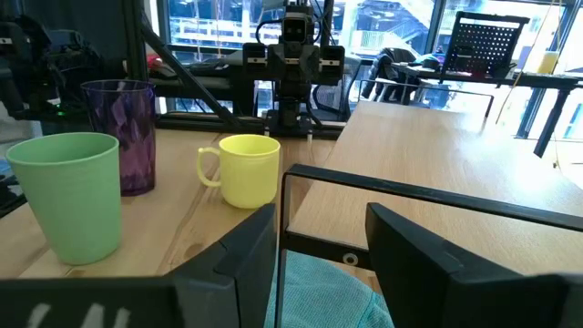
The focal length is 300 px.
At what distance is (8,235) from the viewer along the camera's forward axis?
334 mm

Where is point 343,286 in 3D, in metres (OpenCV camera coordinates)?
(0.039, 0.103, 0.251)

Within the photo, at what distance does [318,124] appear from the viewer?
0.790 meters

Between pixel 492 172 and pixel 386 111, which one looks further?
pixel 386 111

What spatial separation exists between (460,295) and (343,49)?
577 mm

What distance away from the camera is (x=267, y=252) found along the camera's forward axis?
0.083m

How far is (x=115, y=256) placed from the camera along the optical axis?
319 millimetres

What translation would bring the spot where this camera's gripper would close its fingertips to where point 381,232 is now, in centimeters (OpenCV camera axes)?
(1.5, 0.2, -1.9)

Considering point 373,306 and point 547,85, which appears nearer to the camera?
point 373,306

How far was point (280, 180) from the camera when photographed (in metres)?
0.524

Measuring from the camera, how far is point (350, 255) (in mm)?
137

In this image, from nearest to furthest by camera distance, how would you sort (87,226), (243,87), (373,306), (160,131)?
(373,306) → (87,226) → (160,131) → (243,87)

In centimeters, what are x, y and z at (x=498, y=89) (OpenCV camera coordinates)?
(170.0, -63.9, 247.9)

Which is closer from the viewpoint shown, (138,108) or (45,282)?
(45,282)

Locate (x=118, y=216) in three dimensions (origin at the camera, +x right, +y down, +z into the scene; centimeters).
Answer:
(-19.6, 5.6, 32.1)

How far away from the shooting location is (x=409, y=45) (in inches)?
136.18

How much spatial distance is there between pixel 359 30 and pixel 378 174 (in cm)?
362.0

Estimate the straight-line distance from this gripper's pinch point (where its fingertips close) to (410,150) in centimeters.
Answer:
19.2

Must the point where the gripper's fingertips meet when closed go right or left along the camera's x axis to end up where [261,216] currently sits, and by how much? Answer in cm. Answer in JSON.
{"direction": "left", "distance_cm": 2.2}

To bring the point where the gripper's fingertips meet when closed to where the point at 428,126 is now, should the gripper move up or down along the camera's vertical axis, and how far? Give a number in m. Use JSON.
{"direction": "up", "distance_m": 0.067}

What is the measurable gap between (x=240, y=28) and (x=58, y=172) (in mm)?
3502

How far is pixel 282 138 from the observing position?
72.6cm

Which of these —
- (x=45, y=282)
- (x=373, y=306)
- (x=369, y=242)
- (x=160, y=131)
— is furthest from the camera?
(x=160, y=131)

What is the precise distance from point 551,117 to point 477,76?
111.0 cm

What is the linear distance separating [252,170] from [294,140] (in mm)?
341

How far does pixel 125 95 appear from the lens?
0.371 meters

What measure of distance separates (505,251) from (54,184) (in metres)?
0.334
